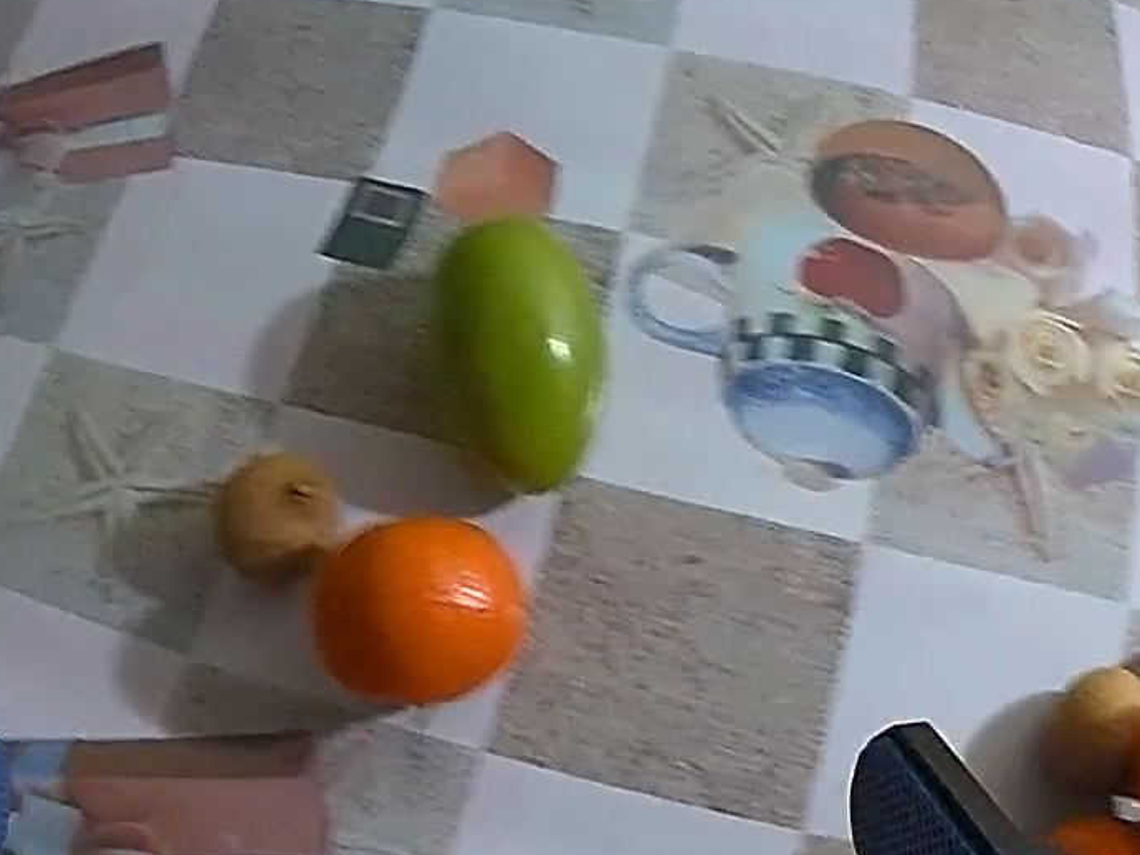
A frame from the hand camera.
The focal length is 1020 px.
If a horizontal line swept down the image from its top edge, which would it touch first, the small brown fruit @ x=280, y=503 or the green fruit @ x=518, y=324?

The green fruit

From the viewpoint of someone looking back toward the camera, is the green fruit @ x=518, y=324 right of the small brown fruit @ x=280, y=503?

No

